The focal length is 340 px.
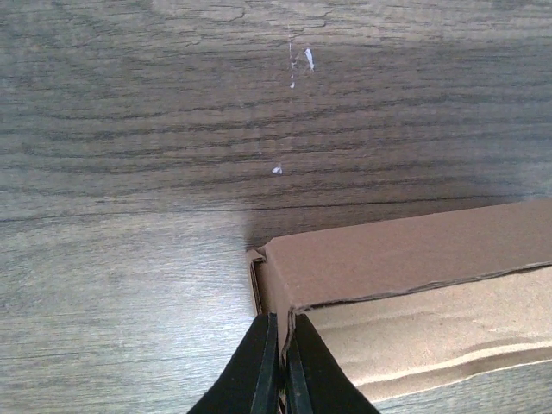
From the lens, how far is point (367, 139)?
19.7 centimetres

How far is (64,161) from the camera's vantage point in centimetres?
17.3

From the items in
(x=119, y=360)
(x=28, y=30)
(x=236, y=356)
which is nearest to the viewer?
(x=236, y=356)

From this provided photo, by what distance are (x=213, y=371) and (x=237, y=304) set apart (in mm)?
43

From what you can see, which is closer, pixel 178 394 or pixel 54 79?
pixel 54 79

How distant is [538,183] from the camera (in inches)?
8.56

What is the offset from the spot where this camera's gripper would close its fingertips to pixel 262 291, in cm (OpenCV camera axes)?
(-1.0, 1.2, 9.9)

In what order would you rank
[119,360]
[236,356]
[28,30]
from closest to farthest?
1. [236,356]
2. [28,30]
3. [119,360]

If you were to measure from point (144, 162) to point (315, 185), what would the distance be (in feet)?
0.310

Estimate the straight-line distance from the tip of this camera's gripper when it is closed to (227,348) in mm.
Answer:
119

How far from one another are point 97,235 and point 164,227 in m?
0.035

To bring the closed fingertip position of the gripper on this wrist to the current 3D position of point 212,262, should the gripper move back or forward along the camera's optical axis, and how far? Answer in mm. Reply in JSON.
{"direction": "forward", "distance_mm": 97}

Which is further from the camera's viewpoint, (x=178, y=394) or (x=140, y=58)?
(x=178, y=394)

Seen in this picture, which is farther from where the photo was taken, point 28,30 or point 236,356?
point 28,30

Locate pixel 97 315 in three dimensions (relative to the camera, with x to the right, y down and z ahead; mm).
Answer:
(-101, 58, 185)

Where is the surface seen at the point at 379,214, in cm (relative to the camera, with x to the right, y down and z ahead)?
(6.0, 0.3, 20.3)

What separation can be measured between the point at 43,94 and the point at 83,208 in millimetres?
60

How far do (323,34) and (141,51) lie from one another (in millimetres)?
97

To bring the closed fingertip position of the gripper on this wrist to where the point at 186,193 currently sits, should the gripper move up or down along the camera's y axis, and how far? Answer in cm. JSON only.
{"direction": "up", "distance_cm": 4.4}

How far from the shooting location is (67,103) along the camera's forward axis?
0.559ft

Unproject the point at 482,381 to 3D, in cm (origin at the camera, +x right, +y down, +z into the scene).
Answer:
(14.0, 11.8, 23.0)

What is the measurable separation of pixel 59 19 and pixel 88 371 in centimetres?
18.7

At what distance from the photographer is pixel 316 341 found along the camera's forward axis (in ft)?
0.241

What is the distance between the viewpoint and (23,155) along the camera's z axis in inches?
6.70

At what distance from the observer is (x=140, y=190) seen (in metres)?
0.181

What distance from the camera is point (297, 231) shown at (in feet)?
0.645

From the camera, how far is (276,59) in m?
0.184
